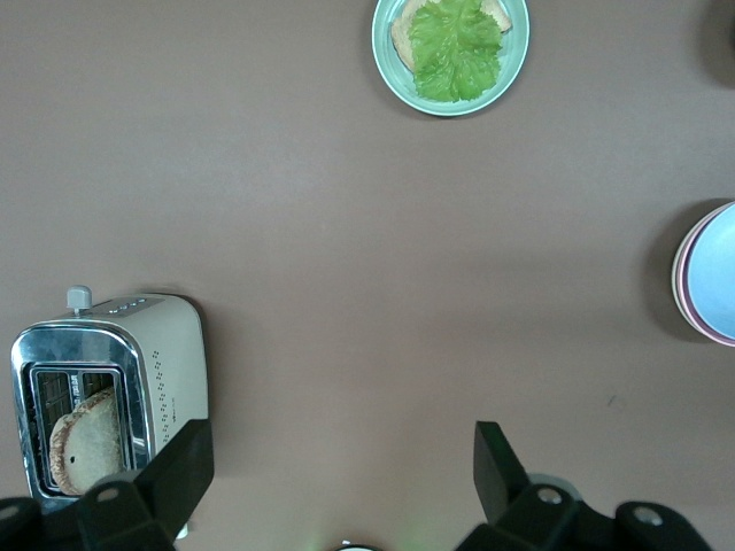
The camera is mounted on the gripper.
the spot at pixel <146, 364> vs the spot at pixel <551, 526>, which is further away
The spot at pixel <146, 364>.
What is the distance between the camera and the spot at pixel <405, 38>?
About 56.1 centimetres.
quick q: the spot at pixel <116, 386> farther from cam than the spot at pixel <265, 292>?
Nope.
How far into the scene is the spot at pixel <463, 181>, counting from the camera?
About 61.2 centimetres.
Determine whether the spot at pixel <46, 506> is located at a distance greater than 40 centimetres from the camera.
Yep.
